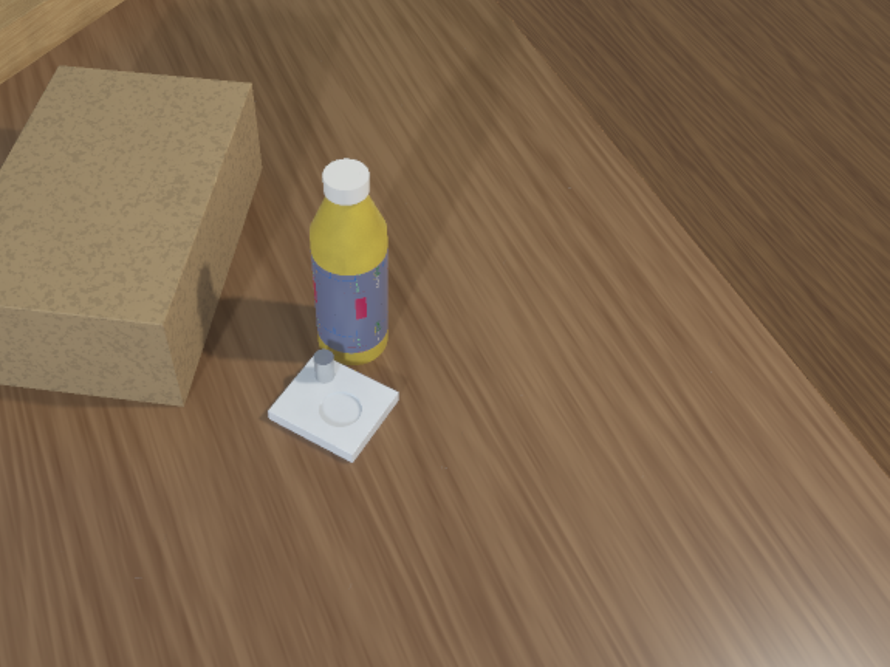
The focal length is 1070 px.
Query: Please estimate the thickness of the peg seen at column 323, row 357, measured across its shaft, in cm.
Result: 1.4 centimeters
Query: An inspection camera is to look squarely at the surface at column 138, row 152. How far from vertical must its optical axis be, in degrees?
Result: 0°
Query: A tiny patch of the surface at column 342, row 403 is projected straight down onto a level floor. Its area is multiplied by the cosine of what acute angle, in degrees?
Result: 1°
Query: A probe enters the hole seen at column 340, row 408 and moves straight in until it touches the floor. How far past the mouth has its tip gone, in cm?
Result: 0.3 centimeters
